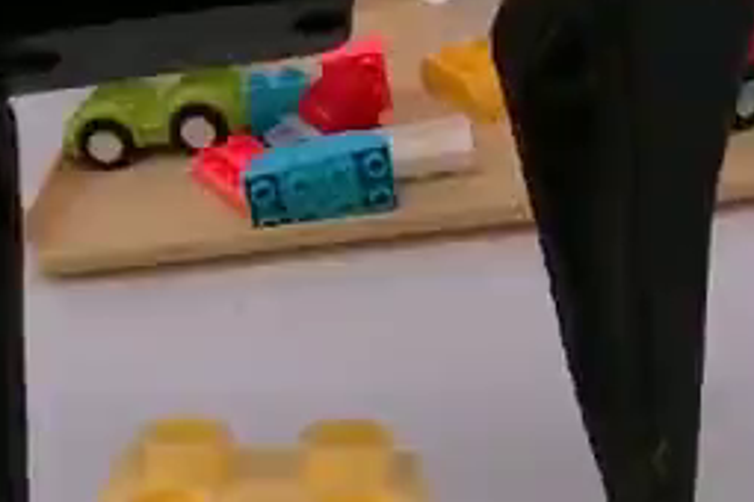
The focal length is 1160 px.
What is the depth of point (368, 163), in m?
0.480
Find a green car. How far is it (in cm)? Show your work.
Position in the image: (187, 113)
Opposite edges: (66, 135), (243, 99)
Apparent size = sqrt((243 - 66)^2 + (135 - 99)^2) = 181 px
Actual size: about 9.0 cm
Depth = focal length * actual size / apparent size = 1160 * 9.0 / 181 = 57.7 cm
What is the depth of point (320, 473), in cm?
10.7
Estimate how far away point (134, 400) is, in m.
0.424
